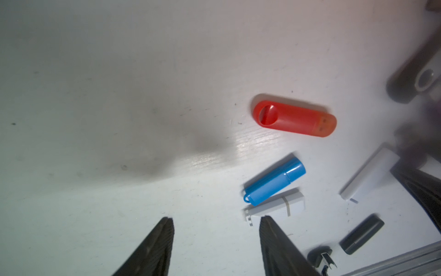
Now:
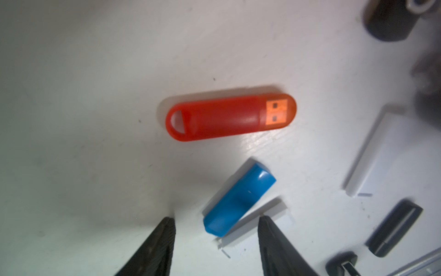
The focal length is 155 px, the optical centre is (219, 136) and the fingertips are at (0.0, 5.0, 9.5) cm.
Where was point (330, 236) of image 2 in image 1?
[319, 229]
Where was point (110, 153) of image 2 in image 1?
[206, 120]
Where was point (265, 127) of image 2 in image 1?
[313, 133]
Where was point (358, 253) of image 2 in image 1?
[333, 249]
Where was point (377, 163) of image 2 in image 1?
[368, 180]
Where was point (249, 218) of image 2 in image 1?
[278, 196]
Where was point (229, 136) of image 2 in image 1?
[291, 132]
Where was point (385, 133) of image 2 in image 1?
[379, 161]
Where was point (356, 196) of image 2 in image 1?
[348, 200]
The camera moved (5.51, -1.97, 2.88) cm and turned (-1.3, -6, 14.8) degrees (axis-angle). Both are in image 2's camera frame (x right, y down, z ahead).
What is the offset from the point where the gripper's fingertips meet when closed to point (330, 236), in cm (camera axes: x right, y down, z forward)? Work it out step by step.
In image 1: (319, 229)
Lens distortion: small
Corrected for the turn = (319, 229) rotated by (1.3, 6, -14.8) degrees = (365, 199)
Parallax in y = 199 - 236 = -37 px
Pixels from centre = 199 - 136 = 63 px
Depth = (focal length × move down - pixels from centre × move ahead) / parallax = (155 × (-1.97) - 63 × 2.88) / (-37) = (-305.35 - 181.44) / (-37) = -486.79 / (-37) = 13.2 cm
Right of the camera ≈ 9.6 cm
Down from the camera ≈ 8.0 cm
Offset = (right, down, depth) - fingertips = (9.6, 8.0, 13.2) - (0.0, 5.0, 9.5) = (9.6, 3.0, 3.7) cm
Is that point where the fingertips would close? no
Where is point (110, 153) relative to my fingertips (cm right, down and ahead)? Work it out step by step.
In image 1: (206, 120)
Lens distortion: small
Corrected for the turn = (206, 120) rotated by (1.3, 6, -14.8) degrees = (218, 118)
Parallax in x = 218 - 110 = 108 px
Pixels from centre = 218 - 219 = -1 px
Depth = (focal length × move right - pixels from centre × move ahead) / parallax = (155 × 5.51 - (-1) × 2.88) / 108 = (854.05 - (-2.88)) / 108 = 856.93 / 108 = 7.9 cm
Right of the camera = (x - centre x) × depth / focal length = (110 - 219) × 7.9 / 155 = -5.6 cm
Down from the camera = (y - centre y) × depth / focal length = (153 - 136) × 7.9 / 155 = 0.9 cm
Offset = (right, down, depth) - fingertips = (-5.6, 0.9, 7.9) - (0.0, 5.0, 9.5) = (-5.6, -4.1, -1.6) cm
Is that point where the fingertips would close? no
